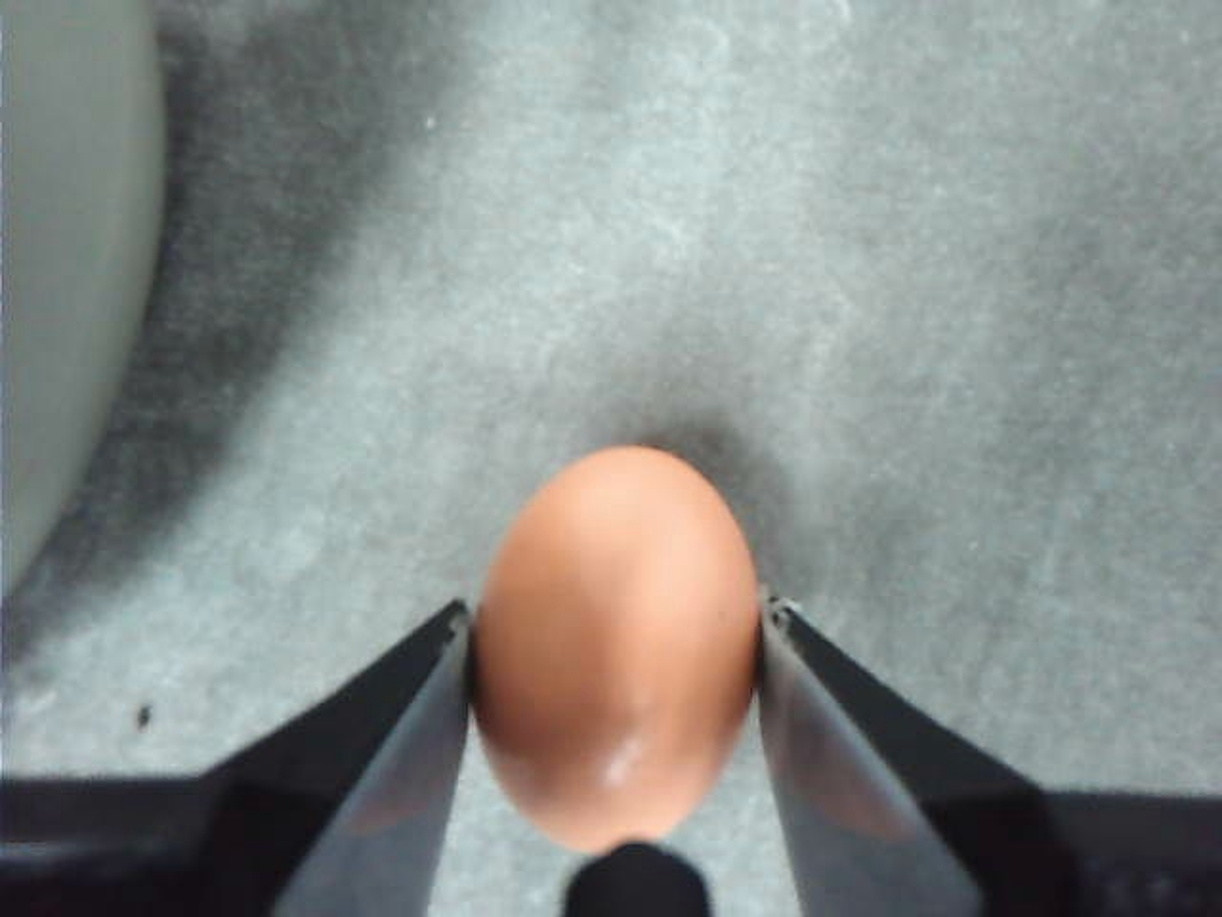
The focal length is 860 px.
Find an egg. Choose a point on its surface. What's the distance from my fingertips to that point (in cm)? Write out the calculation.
Where the fingertips would meet: at (625, 621), depth ~ 13.4 cm
Egg: at (617, 621), depth ~ 11.2 cm
Ahead = object depth - fingertip depth = 11.2 - 13.4 = -2.2 cm
Right of the fingertips ~ -0.1 cm
Down from the fingertips ~ -0.4 cm
Distance = sqrt(ahead**2 + right**2 + down**2) = sqrt((-2.2)**2 + (-0.1)**2 + (-0.4)**2) = 2.2 cm
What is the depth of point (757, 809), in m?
0.145
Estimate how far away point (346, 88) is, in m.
0.173
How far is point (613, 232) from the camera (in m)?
0.163
